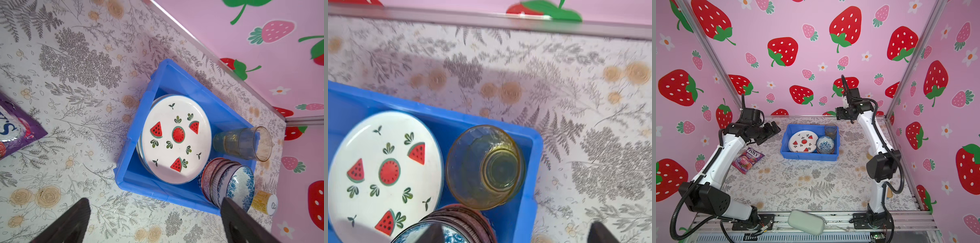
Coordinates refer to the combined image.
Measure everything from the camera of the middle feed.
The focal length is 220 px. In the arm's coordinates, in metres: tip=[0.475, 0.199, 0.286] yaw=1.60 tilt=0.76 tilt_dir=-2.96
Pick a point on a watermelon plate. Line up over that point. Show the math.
Watermelon plate: at (382, 178)
Going straight down, the gripper lands at: (535, 201)
Error right in the image ≈ -0.250 m
Error up in the image ≈ 0.025 m
Image right, in the arm's axes = (cos(yaw), sin(yaw)) = (cos(1.60), sin(1.60)) = (-0.029, 1.000)
Image up, in the arm's axes = (-sin(yaw), cos(yaw)) = (-1.000, -0.029)
Move = error right × image right + error up × image up = -0.250 × (-0.029, 1.000) + 0.025 × (-1.000, -0.029) = (-0.018, -0.251) m
Goal = tip + move = (0.475, 0.199) + (-0.018, -0.251) = (0.457, -0.052) m
Length of the move = √((-0.018)² + (-0.251)²) = 0.252 m
Lined up to begin with (within 0.02 m)? 0.252 ≥ 0.02, so no
